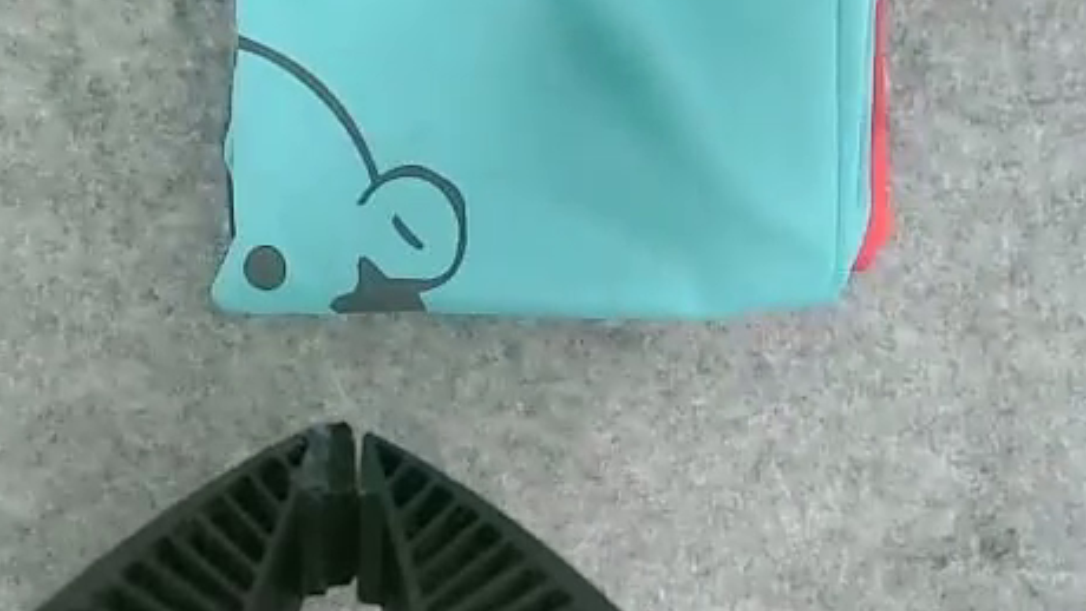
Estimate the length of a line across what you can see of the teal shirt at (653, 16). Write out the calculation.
Physical span ≈ 14.0 cm
Edge pixels: (237, 13), (884, 18)
Span in pixels = √((884 - 237)² + (18 - 13)²) = 647 px
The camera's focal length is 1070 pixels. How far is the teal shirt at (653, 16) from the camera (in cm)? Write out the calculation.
Depth = focal length · physical span / span in pixels = 1070 · 14.0 / 647 = 23.2 cm
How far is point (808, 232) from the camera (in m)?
0.23
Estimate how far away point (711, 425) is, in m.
0.29
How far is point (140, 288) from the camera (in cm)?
26.1
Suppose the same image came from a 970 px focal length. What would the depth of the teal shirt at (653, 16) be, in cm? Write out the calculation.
Depth = focal length · physical span / span in pixels = 970 · 14.0 / 647 = 21.0 cm
